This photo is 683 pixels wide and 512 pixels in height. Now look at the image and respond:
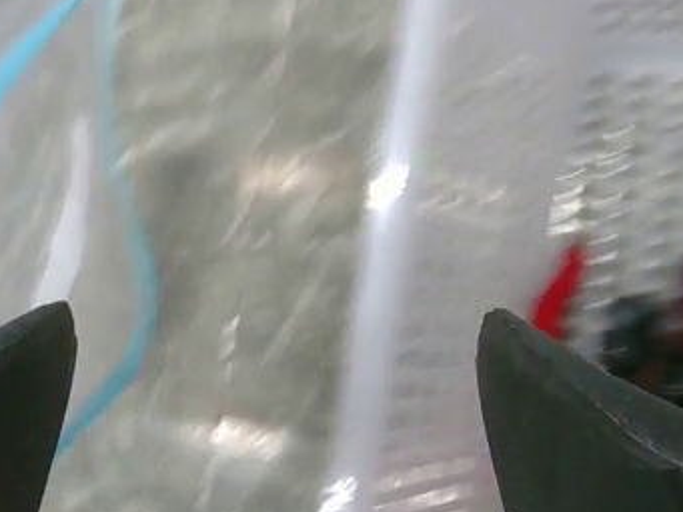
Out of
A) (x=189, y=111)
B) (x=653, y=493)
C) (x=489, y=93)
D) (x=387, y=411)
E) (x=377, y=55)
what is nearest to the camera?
(x=653, y=493)

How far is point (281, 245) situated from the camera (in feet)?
1.275

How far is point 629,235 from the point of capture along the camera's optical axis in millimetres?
319

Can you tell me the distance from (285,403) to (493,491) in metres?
0.107

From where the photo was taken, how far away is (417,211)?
25.7cm

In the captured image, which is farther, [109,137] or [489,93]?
[109,137]

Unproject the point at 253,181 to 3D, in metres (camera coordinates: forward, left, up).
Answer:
(0.397, 0.045, 0.038)

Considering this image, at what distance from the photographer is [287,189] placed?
1.277 feet

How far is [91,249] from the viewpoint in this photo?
0.435 m

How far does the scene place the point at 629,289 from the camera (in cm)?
31.8

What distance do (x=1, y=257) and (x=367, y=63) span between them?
252mm

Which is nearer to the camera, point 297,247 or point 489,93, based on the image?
point 489,93

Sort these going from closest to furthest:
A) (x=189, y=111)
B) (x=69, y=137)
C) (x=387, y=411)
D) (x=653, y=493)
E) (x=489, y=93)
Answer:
1. (x=653, y=493)
2. (x=387, y=411)
3. (x=489, y=93)
4. (x=189, y=111)
5. (x=69, y=137)

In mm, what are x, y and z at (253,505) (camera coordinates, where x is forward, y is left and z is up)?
(387, 44, -122)

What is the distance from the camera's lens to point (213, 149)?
0.407 m

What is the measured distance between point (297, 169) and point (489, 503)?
0.176 m

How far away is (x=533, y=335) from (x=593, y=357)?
0.205m

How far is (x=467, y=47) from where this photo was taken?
0.267 meters

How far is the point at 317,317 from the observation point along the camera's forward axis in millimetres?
379

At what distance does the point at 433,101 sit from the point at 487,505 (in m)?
0.172

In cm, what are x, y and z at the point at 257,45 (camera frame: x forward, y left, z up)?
(40.0, 4.4, 10.9)

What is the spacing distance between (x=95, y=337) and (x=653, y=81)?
0.307 m

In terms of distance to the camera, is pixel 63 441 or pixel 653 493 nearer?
pixel 653 493
